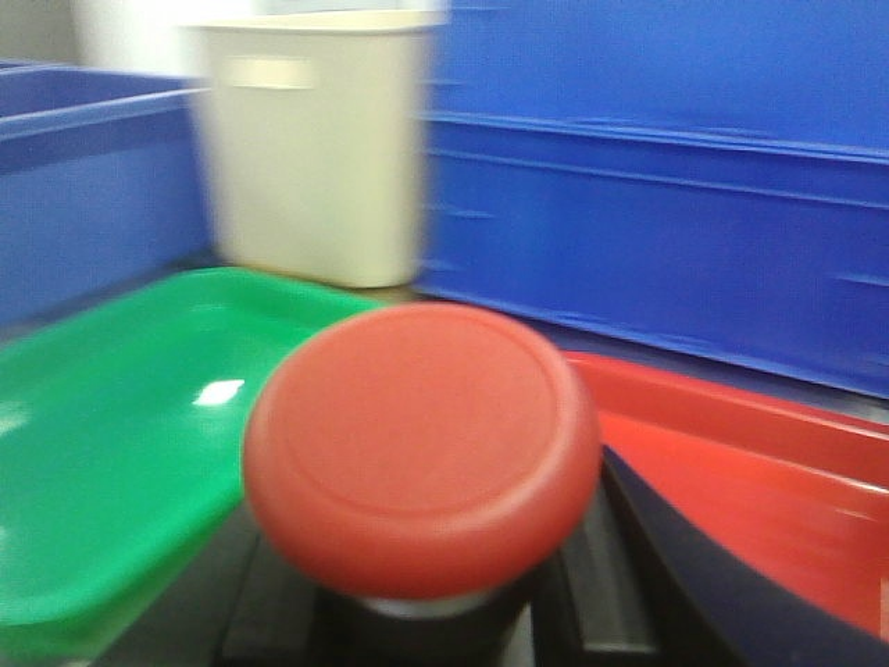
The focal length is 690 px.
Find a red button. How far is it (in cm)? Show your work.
Position in the image: (424, 452)
Edge pixels: (245, 451), (599, 451)
Span in pixels = 599 - 245 = 354 px
Real span ≈ 3.9 cm
Depth = focal length × real span / span in pixels = 690 × 3.9 / 354 = 7.6 cm
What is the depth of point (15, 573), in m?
0.343
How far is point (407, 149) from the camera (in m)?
0.592
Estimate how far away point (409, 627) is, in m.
0.075
